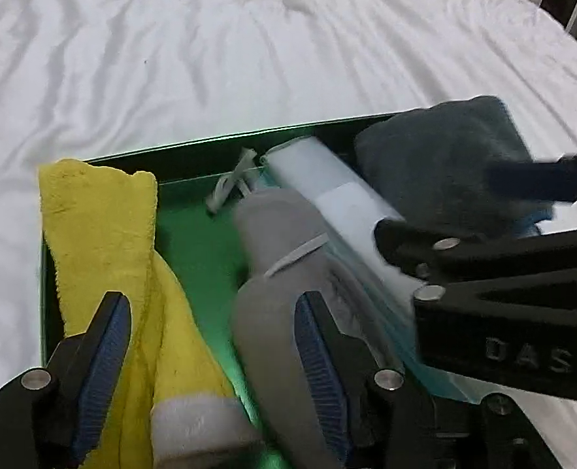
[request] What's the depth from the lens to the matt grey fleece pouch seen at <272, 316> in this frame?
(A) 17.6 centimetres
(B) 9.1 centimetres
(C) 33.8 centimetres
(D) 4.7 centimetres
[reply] (A)
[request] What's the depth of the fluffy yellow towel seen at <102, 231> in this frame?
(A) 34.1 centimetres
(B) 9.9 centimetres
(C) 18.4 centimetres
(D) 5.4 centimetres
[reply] (C)
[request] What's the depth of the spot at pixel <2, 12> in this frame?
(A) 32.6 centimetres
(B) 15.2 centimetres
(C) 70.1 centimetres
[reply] (A)
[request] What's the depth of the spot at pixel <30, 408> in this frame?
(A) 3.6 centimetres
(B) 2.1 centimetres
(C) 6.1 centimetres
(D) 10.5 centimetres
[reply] (C)
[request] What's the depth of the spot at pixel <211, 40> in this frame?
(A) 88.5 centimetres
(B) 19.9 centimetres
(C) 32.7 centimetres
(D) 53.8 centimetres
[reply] (C)
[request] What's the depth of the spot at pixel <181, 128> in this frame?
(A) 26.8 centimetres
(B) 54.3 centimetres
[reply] (A)
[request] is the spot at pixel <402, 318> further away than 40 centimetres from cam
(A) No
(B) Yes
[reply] (A)
